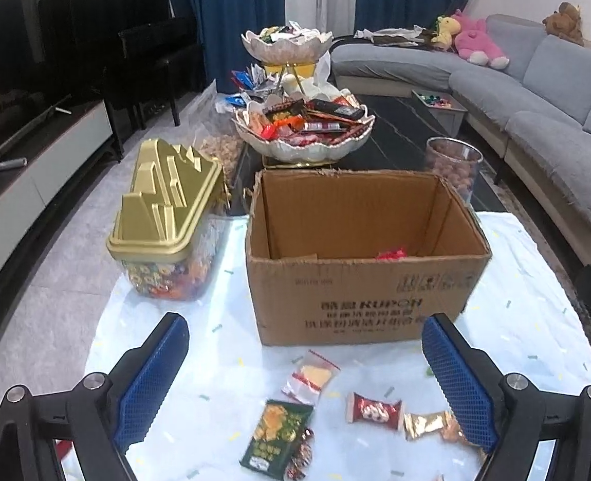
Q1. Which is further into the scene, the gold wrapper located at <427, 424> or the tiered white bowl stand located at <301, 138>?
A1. The tiered white bowl stand sits farther back.

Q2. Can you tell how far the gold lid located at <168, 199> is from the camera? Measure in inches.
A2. It's 14.6 in away.

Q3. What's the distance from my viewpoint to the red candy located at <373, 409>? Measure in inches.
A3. About 11.3 in from the camera.

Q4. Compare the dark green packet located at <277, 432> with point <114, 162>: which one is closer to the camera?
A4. Closer: the dark green packet located at <277, 432>

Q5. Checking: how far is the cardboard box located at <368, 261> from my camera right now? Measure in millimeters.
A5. Roughly 259 mm.

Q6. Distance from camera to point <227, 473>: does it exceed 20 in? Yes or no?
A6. No

